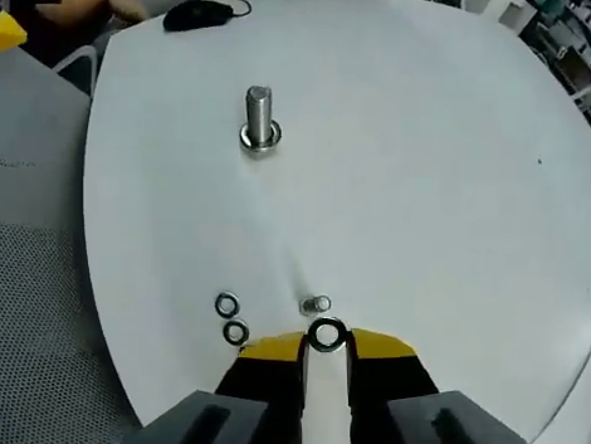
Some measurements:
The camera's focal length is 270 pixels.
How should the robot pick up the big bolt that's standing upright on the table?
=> It should grip the shaft firmly from both sides and lift straight up so the bolt doesn't tip over.
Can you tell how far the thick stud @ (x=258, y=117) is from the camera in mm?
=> approx. 191 mm
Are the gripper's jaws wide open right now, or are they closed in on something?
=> The jaws are nearly closed, with a small metal ring held between their tips.
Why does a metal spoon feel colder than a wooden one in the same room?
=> Metal conducts heat away from your hand faster than wood does, so it feels colder even at the same temperature.
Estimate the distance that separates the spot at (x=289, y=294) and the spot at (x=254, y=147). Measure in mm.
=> approx. 125 mm
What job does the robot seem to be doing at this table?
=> Handling or assembling small metal fasteners
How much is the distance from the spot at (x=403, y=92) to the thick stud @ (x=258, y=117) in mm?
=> approx. 202 mm
